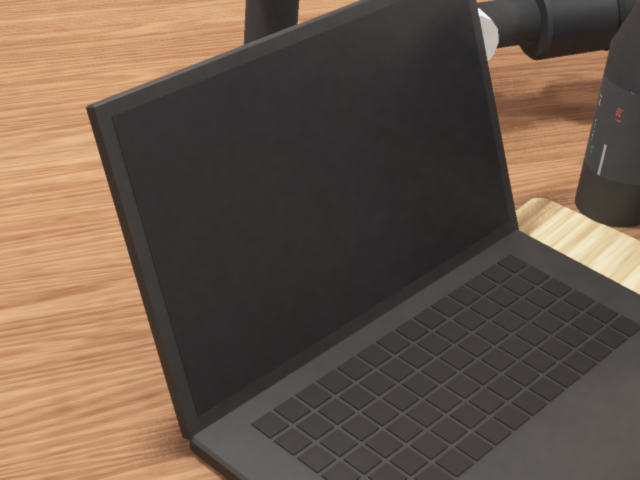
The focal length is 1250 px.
How much extra depth does the point at [544, 50] have over the laptop at [363, 264] in mm? Use a full sentence.
Seen from the camera, the point at [544, 50] lies further off than the laptop at [363, 264] by about 224 mm.
How much extra depth does the point at [497, 131] have over the point at [260, 395] in mm? Use a full sentence.
Seen from the camera, the point at [497, 131] lies further off than the point at [260, 395] by about 147 mm.
How much extra depth does the point at [549, 186] have over the point at [531, 312] in mm? Use a full sentence.
Seen from the camera, the point at [549, 186] lies further off than the point at [531, 312] by about 162 mm.
What's the camera's distance to the point at [74, 230] in mm? Use a full sentence.
The camera sees the point at [74, 230] at a depth of 910 mm.
Where along the depth axis is the point at [565, 20], counting from the camera in mm? Use a full sentence.
The point at [565, 20] has a depth from the camera of 1028 mm.
